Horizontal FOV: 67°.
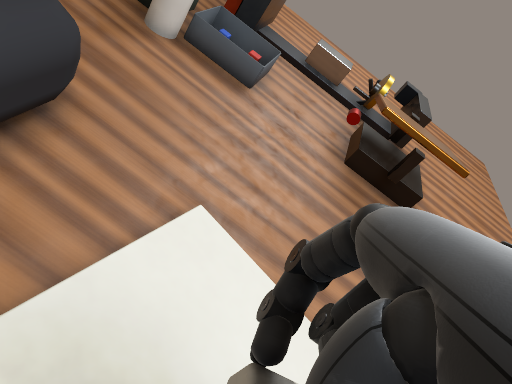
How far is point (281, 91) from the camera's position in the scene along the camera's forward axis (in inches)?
36.66

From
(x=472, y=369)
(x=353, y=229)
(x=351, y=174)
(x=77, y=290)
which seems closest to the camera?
(x=472, y=369)

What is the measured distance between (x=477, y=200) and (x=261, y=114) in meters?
0.821

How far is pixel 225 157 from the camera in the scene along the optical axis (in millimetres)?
628

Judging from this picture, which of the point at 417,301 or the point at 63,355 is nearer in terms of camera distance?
the point at 417,301

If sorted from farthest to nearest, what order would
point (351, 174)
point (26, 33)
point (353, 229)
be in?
point (351, 174) → point (26, 33) → point (353, 229)

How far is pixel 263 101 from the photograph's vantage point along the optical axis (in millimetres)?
841

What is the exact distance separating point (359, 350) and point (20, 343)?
0.999ft

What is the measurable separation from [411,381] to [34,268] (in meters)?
0.362

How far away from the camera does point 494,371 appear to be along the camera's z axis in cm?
5.9

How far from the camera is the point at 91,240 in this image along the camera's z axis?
401mm

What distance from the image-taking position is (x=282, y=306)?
168 millimetres

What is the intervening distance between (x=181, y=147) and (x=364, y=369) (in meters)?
0.531

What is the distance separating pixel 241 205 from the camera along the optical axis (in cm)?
57.0

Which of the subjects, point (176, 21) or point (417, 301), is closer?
point (417, 301)

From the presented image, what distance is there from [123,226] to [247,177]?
24.1 centimetres

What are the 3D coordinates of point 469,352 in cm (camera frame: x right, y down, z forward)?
(3.5, 2.6, 6.4)

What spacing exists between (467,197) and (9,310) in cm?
121.1

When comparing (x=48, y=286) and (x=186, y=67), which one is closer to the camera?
(x=48, y=286)

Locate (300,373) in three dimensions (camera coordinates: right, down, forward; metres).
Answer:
(0.048, 0.194, 0.416)

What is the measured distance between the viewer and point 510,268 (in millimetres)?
72

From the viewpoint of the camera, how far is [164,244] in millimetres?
429

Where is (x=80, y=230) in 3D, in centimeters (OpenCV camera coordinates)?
(-18.1, 4.0, 40.2)
